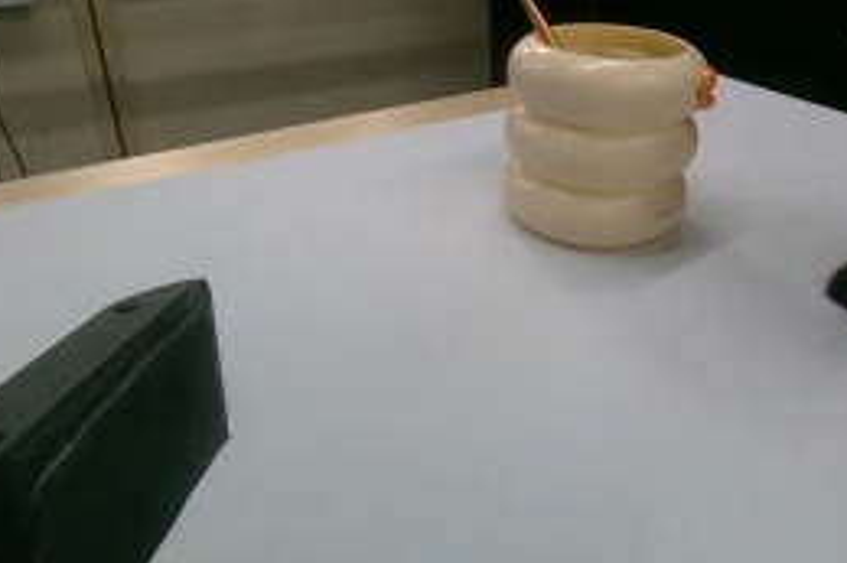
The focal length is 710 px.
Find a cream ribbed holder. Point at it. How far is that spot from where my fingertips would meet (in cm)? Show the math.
Where the fingertips would meet: pixel (546, 305), depth: about 11.4 cm
Cream ribbed holder: pixel (597, 118), depth: about 33.4 cm
Ahead = object depth - fingertip depth = 33.4 - 11.4 = 22.0 cm
Right of the fingertips: about 4.3 cm
Down from the fingertips: about -7.3 cm
Straight-line distance = sqrt(ahead^2 + right^2 + down^2) = sqrt(22.0^2 + 4.3^2 + (-7.3)^2) = 23.6 cm
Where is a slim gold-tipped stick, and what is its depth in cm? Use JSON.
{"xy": [545, 34], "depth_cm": 36.6}
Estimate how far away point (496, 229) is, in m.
0.389
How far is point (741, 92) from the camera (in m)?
0.643
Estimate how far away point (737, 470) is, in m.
0.241
